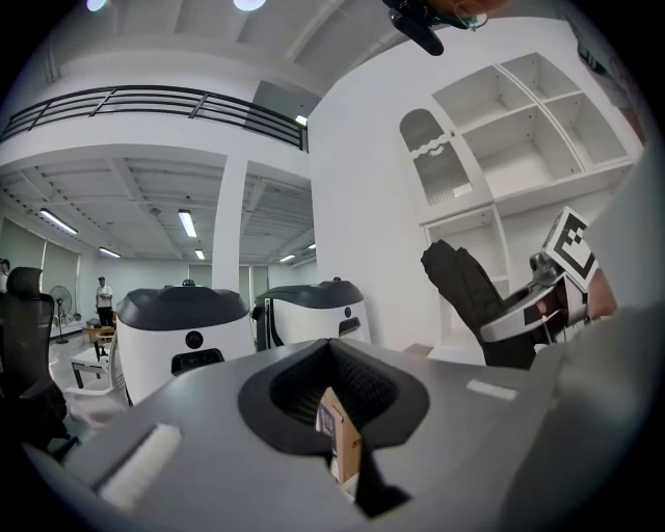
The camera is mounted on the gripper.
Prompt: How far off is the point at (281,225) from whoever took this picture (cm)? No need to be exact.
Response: 360 cm

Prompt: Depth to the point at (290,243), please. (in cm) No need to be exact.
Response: 492 cm

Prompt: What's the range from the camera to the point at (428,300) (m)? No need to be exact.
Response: 0.75 m

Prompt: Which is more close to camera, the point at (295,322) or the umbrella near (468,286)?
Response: the umbrella near (468,286)

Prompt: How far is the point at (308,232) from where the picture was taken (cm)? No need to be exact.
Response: 417 cm

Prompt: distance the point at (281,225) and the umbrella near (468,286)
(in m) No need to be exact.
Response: 3.81 m

